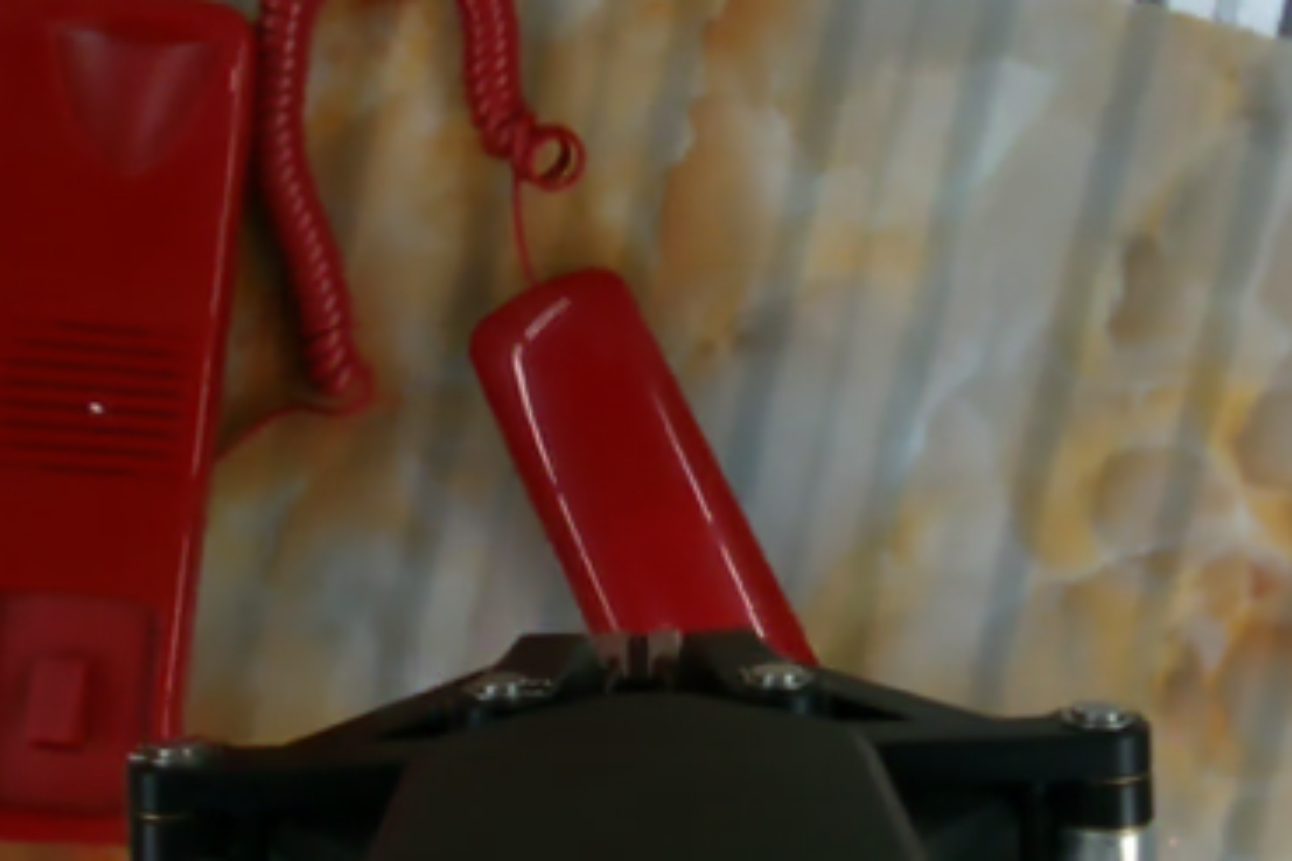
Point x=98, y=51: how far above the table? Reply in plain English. It's 26 mm up.
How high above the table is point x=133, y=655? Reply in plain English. Its height is 47 mm.
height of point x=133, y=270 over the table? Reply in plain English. It's 35 mm up.
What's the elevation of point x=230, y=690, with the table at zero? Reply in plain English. Its height is 0 mm.
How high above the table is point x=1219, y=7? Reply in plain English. It's 0 mm up.
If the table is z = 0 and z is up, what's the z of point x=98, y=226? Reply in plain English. It's 34 mm up.
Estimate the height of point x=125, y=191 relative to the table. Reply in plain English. It's 32 mm up.
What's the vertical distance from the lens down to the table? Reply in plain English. It's 424 mm up.
